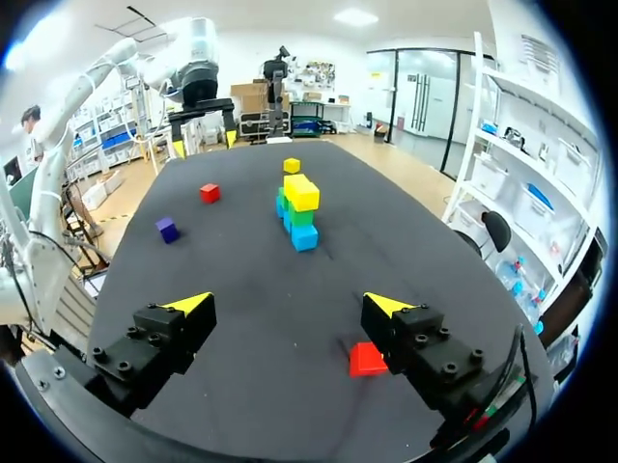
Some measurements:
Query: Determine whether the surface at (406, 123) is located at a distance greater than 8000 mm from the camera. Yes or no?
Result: No.
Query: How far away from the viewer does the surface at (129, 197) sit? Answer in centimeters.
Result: 194.8 cm.
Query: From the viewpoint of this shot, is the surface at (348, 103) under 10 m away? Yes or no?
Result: Yes.
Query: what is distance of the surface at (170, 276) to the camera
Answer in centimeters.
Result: 25.0 cm.
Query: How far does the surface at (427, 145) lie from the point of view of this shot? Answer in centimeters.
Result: 310.7 cm.
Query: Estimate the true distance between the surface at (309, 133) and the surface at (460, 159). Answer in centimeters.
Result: 302.5 cm.
